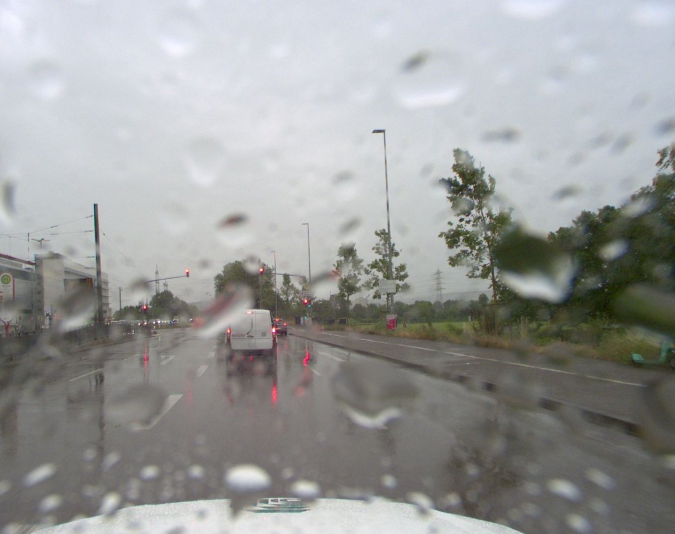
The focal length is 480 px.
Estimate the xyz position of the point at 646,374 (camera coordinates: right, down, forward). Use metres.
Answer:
(5.87, 2.12, 10.27)

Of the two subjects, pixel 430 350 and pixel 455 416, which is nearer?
pixel 455 416

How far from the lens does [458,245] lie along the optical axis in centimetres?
2123

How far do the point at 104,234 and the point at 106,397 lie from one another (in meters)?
26.5

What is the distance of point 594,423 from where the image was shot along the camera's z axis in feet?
22.9

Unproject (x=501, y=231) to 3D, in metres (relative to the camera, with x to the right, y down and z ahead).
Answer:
(6.25, -1.26, 20.64)

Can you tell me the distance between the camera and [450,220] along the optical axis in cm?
2089

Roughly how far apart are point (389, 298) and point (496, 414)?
1051 inches

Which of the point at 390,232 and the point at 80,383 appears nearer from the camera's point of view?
the point at 80,383

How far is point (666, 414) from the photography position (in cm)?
699

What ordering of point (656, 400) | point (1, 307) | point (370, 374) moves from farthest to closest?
point (1, 307) > point (370, 374) > point (656, 400)

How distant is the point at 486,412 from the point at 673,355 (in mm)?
5474

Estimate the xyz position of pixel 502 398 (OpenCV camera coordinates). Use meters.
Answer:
(2.80, 2.30, 8.79)

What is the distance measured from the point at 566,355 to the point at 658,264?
33.3 m

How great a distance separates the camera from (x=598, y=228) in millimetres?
52795

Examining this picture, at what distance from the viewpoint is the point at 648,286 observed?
43528mm

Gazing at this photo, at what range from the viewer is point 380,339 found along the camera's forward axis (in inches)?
1005

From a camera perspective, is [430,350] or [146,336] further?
[146,336]

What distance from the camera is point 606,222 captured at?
53216mm

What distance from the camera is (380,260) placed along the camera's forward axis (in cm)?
3416

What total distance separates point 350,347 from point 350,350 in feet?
1.14

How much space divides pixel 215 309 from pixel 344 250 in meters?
30.5

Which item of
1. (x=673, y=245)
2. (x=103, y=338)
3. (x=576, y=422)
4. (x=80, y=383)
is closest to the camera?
(x=576, y=422)
